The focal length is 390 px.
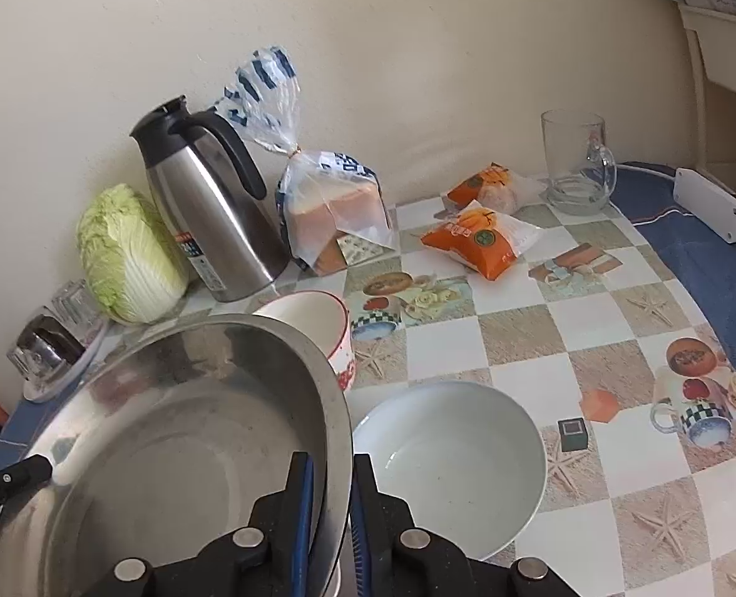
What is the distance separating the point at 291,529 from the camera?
0.072m

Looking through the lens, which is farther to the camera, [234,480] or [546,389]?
[546,389]

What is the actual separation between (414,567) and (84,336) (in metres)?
0.734

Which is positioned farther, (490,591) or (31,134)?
(31,134)

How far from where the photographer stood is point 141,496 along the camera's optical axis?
143 millimetres

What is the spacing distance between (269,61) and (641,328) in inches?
17.04

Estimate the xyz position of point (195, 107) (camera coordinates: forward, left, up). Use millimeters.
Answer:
(473, 238, 292)

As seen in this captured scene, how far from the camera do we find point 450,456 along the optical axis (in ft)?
0.736

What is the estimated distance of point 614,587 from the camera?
13.7 cm

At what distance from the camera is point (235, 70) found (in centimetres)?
44.5

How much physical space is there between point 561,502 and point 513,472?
0.152 ft

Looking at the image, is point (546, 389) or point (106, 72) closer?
point (546, 389)

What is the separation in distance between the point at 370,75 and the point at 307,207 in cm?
22.4

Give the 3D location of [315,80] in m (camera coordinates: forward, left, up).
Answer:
(0.461, 0.061, 0.301)

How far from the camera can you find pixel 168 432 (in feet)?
0.547

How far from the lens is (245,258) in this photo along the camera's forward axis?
477 mm

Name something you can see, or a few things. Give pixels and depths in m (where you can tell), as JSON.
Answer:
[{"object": "glass mug", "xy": [575, 166]}, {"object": "pale round bowl", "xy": [450, 466], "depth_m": 0.222}, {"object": "red-patterned bowl", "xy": [318, 316], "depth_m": 0.334}, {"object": "bagged loaf", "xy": [337, 210], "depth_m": 0.407}, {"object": "wide steel basin", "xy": [168, 454], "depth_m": 0.158}]

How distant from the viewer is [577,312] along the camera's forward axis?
1.003 ft
